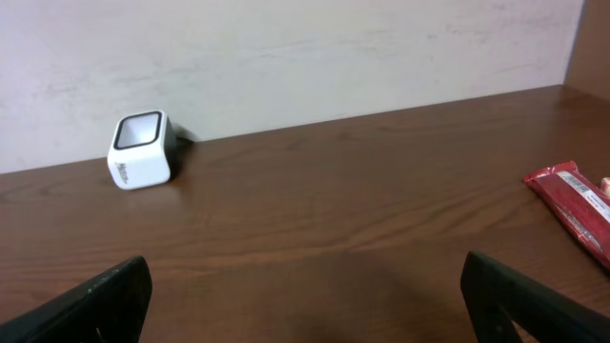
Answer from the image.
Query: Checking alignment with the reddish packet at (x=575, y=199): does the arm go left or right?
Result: Right
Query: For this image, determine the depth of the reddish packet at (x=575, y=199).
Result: Approximately 29.8 centimeters
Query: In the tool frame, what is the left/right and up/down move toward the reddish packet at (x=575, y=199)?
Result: 26.5 centimeters to the right and 7.9 centimeters down
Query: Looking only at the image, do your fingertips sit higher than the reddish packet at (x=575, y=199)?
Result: No
